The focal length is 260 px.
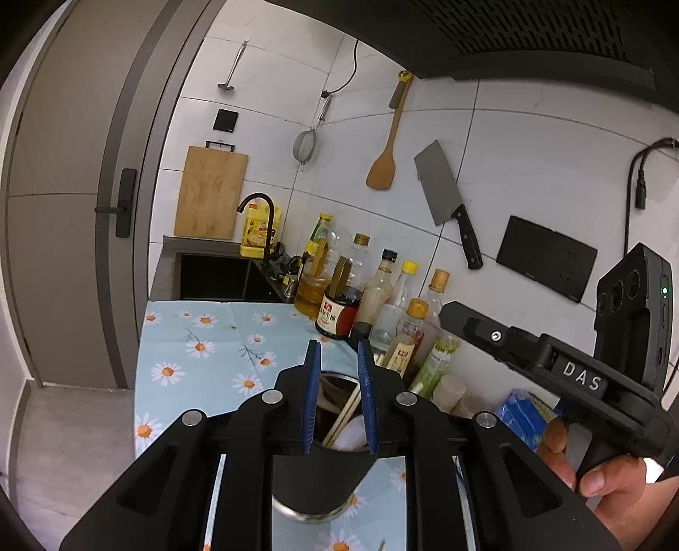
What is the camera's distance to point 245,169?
939 millimetres

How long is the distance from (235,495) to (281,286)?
83.2cm

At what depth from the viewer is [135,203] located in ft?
2.50

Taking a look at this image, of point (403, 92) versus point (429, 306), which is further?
point (403, 92)

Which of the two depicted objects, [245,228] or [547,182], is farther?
[245,228]

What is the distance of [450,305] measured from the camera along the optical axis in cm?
14.9

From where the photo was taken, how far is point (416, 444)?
0.06 m

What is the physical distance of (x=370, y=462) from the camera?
0.603ft

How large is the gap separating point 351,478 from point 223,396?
0.26 meters

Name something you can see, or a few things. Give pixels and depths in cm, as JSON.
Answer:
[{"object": "wooden spatula", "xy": [384, 160], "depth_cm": 62.0}, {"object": "chopsticks", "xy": [346, 415], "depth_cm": 24.2}, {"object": "sink", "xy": [212, 278], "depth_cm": 96.8}, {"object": "cleaver", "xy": [444, 187], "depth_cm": 47.6}]

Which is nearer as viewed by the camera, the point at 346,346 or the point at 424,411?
the point at 424,411

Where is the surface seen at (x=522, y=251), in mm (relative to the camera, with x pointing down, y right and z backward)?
(-52, 297, -353)

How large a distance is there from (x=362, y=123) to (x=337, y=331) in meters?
0.63

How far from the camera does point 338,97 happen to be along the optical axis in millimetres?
843

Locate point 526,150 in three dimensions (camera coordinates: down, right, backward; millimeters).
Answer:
(-235, 329, -333)

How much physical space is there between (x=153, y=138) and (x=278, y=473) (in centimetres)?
110.3

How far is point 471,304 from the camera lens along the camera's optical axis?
0.44 m

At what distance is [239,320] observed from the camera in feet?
1.94
